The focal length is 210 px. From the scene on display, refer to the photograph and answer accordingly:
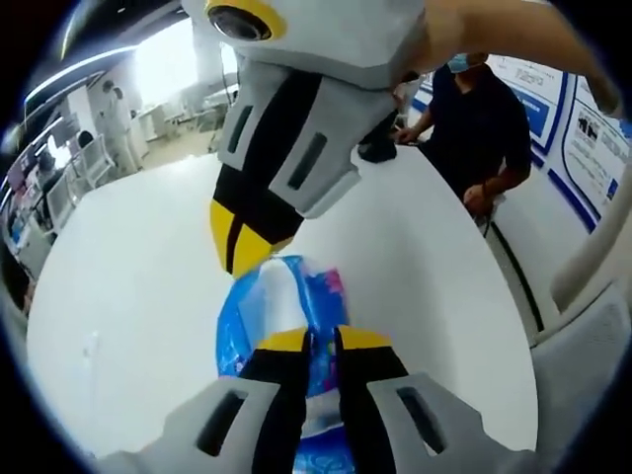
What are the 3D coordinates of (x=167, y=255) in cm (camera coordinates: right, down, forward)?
(-21.3, 2.7, 22.6)

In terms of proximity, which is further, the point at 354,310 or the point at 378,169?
the point at 378,169

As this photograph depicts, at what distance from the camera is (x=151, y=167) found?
2.17 meters

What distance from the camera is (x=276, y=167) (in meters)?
0.10

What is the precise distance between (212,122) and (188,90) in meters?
2.36

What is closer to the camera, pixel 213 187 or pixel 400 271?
pixel 400 271

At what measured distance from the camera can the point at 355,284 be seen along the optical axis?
0.21 metres

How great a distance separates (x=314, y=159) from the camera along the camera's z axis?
0.09m

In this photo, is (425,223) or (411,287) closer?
(411,287)

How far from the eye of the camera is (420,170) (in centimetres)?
37.0

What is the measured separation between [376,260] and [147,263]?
0.31 meters

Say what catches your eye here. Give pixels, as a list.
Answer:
- blue packet [281,306]
- white table [128,286]

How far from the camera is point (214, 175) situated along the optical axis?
0.35 m

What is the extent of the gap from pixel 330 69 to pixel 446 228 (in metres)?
0.27

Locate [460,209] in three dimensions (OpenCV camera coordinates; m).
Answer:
(0.229, -0.043, 0.294)

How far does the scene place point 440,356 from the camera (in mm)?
151

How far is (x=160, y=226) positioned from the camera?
0.26m

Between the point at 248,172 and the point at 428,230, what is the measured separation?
0.25m
